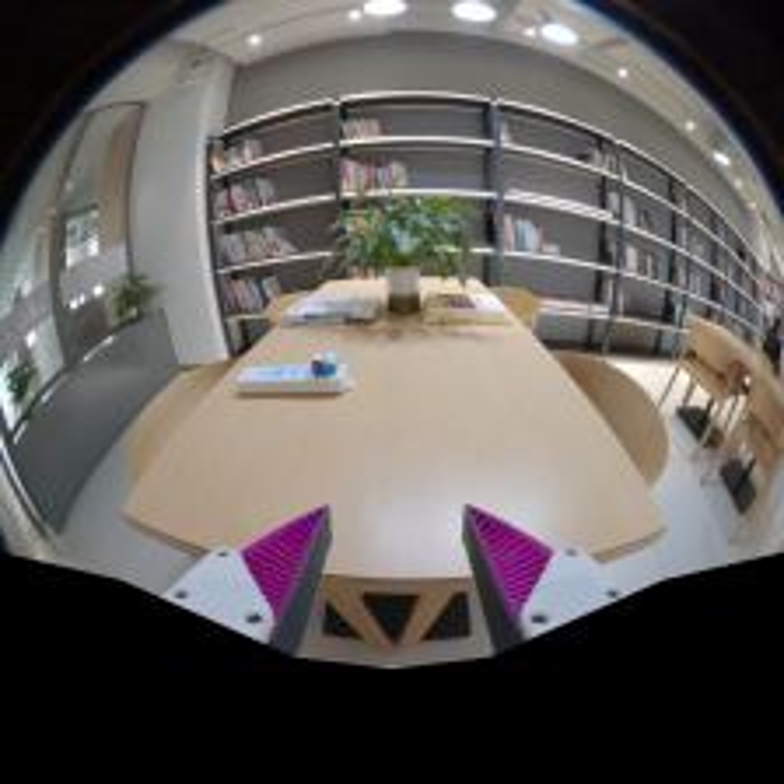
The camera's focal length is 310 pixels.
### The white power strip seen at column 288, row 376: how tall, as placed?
3.1 cm.

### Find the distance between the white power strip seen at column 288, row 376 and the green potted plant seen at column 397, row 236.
39.0 cm.

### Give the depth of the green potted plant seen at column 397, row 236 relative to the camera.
61.8 cm.

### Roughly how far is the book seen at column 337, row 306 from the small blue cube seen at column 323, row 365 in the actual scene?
40.2 cm.

